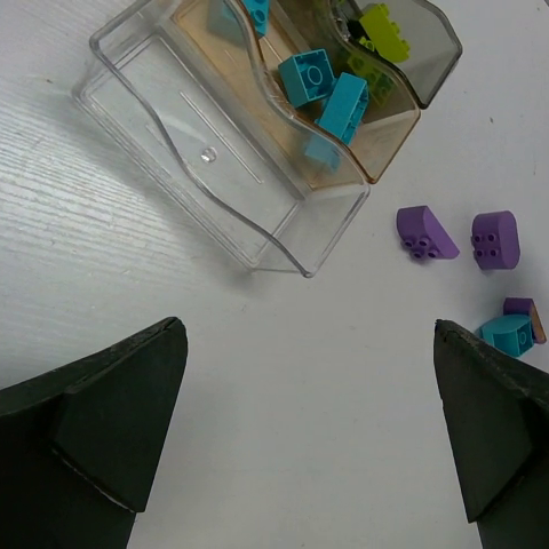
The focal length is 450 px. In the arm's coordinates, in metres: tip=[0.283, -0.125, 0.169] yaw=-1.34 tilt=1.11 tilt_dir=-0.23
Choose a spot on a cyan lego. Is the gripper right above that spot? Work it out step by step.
Cyan lego: pixel (305, 73)
Where the gripper would land: (141, 315)
Gap right in the image ≈ 0.097 m
Gap up in the image ≈ 0.168 m
Image right, in the arm's axes = (cos(yaw), sin(yaw)) = (cos(-1.34), sin(-1.34)) = (0.229, -0.973)
Image up, in the arm's axes = (-sin(yaw), cos(yaw)) = (0.973, 0.229)
Move = gap right · image right + gap up · image up = 0.097 · (0.229, -0.973) + 0.168 · (0.973, 0.229) = (0.186, -0.056) m
Target = tip + move = (0.283, -0.125) + (0.186, -0.056) = (0.469, -0.181) m
Length of the move = √(0.186² + (-0.056)²) = 0.194 m
Lined up (within 0.02 m)? 0.194 ≥ 0.02, so no
